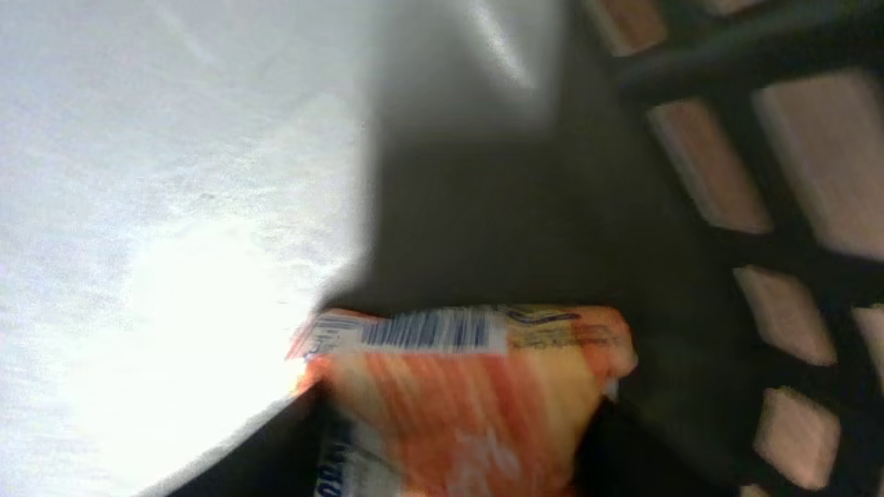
In this image, the depth of the package is roughly 8cm.
